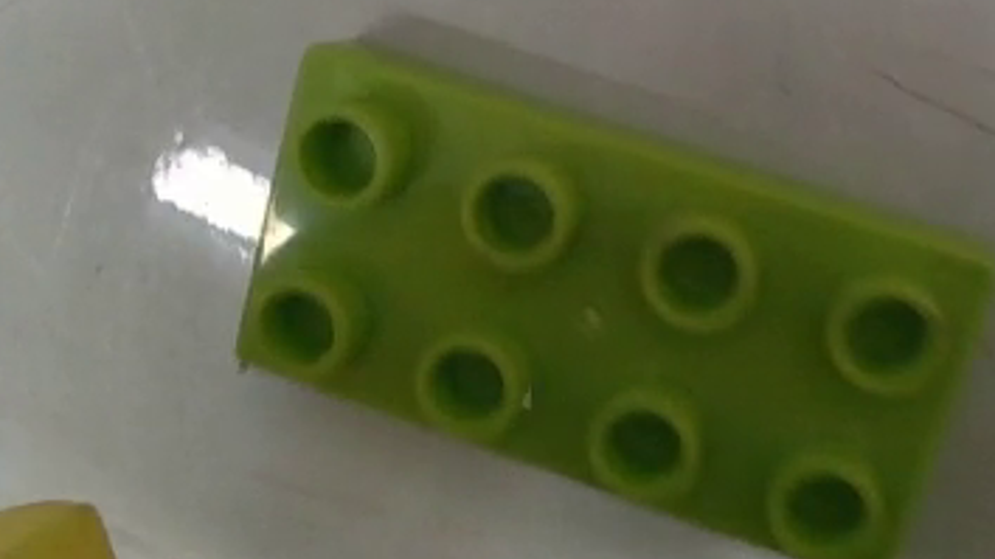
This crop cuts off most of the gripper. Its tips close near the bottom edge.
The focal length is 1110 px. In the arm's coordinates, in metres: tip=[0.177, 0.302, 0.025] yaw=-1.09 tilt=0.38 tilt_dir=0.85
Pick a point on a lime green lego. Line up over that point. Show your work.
Lime green lego: pixel (616, 304)
Where the gripper would land: (670, 528)
Error right in the image: about -0.005 m
Error up in the image: about 0.021 m
Image right, in the arm's axes = (cos(yaw), sin(yaw)) = (cos(-1.09), sin(-1.09)) = (0.462, -0.887)
Image up, in the arm's axes = (-sin(yaw), cos(yaw)) = (0.887, 0.462)
Move = error right * image right + error up * image up = -0.005 * (0.462, -0.887) + 0.021 * (0.887, 0.462) = (0.016, 0.014) m
Goal = tip + move = (0.177, 0.302) + (0.016, 0.014) = (0.193, 0.316) m
Length of the move = sqrt(0.016^2 + 0.014^2) = 0.021 m
Lined up already (within 0.02 m)? 0.021 >= 0.02, so no
